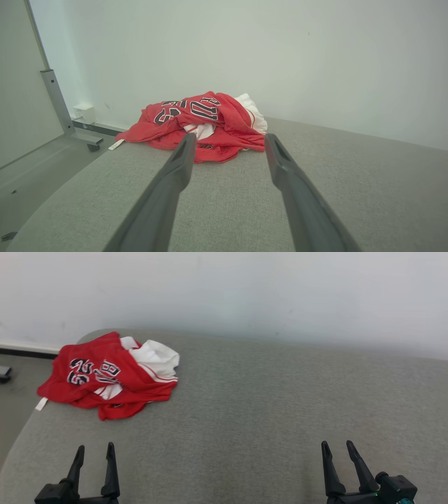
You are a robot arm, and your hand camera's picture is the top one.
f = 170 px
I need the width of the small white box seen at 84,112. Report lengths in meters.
0.088 m
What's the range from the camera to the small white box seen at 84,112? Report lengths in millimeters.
798 mm
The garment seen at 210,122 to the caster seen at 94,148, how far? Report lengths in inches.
28.0 in
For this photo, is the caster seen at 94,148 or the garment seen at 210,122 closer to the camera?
the garment
